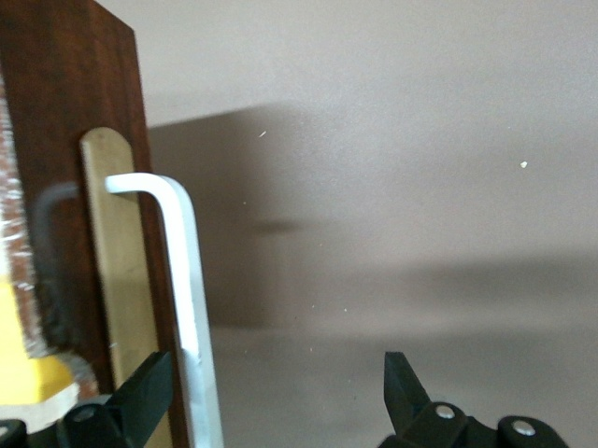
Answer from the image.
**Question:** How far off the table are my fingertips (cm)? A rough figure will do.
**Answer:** approx. 12cm

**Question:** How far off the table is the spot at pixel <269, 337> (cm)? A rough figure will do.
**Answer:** approx. 0cm

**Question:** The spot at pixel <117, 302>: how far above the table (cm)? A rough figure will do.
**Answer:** approx. 15cm

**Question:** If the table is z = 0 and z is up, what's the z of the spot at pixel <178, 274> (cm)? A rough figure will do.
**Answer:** approx. 14cm

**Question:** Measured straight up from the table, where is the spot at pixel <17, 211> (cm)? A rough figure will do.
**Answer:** approx. 18cm

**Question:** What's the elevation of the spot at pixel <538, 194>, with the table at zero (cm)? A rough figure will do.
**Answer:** approx. 0cm

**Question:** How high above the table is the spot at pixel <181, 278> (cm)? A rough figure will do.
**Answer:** approx. 14cm

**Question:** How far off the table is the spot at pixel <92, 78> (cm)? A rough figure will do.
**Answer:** approx. 15cm

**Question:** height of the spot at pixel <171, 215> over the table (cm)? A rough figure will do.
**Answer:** approx. 14cm

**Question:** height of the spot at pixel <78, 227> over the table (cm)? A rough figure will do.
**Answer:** approx. 16cm

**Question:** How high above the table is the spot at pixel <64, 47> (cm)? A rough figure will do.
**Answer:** approx. 16cm

